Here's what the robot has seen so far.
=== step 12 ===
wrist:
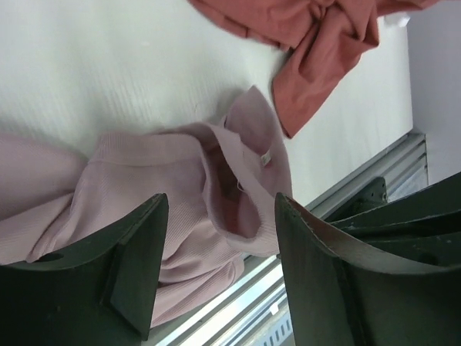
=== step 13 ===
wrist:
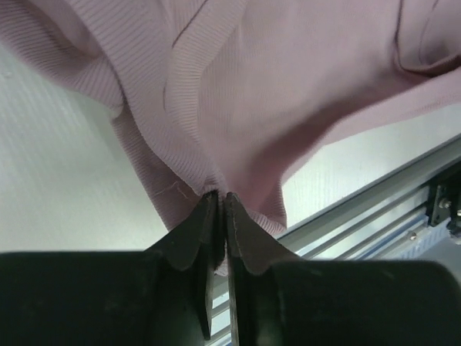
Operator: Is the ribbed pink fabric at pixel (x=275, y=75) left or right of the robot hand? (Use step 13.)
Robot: Right
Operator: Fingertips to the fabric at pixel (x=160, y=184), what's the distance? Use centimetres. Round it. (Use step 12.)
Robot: 11 centimetres
